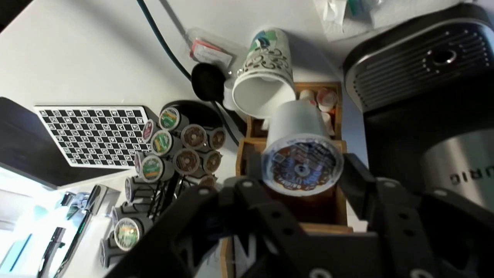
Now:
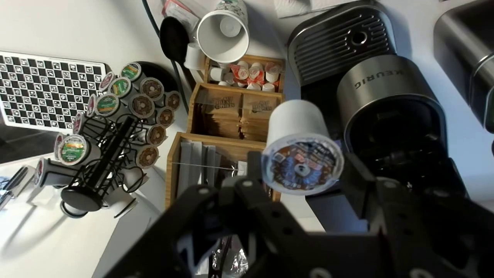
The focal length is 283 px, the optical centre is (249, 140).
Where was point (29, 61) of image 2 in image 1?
[74, 111]
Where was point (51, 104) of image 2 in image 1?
[103, 146]
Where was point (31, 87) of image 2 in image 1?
[83, 134]
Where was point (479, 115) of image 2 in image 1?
out of view
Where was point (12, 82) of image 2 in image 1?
[65, 131]
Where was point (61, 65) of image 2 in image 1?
[104, 112]
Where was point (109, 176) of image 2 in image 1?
hidden
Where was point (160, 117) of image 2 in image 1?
[207, 165]
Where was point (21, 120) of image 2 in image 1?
[82, 161]
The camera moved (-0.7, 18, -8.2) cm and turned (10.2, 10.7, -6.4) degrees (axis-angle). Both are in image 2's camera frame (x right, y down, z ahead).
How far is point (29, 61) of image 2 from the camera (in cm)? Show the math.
Match in image 1: (74, 111)
Lens distortion: small
Without the rotation = (74, 111) rotated by (-10.2, -10.7, 6.4) degrees = (-5, 136)
Disparity in y = 136 - 61 = 75 px
Pixels from centre = 136 - 140 = -4 px
Depth = (focal length * move down - pixels from centre * move ahead) / disparity = (283 * 18 - (-4) * (-8.2)) / 75 = (5094 - 32.8) / 75 = 5061.2 / 75 = 67.5 cm
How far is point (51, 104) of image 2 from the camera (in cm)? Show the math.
Match in image 1: (103, 146)
Lens distortion: small
Without the rotation = (103, 146) rotated by (-10.2, -10.7, 6.4) degrees = (22, 179)
Disparity in y = 179 - 104 = 75 px
Pixels from centre = 179 - 140 = 39 px
Depth = (focal length * move down - pixels from centre * move ahead) / disparity = (283 * 18 - 39 * (-8.2)) / 75 = (5094 - (-319.8)) / 75 = 5413.8 / 75 = 72.2 cm
